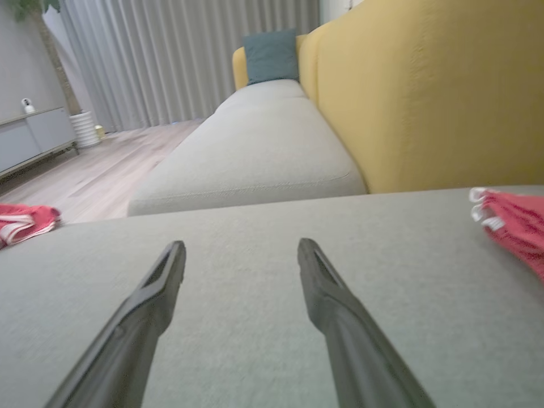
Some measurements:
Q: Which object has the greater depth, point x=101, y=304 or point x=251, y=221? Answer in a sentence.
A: Comparing point x=101, y=304 with point x=251, y=221, the object at greater depth is point x=251, y=221.
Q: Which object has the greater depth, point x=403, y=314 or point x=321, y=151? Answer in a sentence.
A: Comparing point x=403, y=314 with point x=321, y=151, the object at greater depth is point x=321, y=151.
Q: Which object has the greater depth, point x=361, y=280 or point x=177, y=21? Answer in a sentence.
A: Comparing point x=361, y=280 with point x=177, y=21, the object at greater depth is point x=177, y=21.
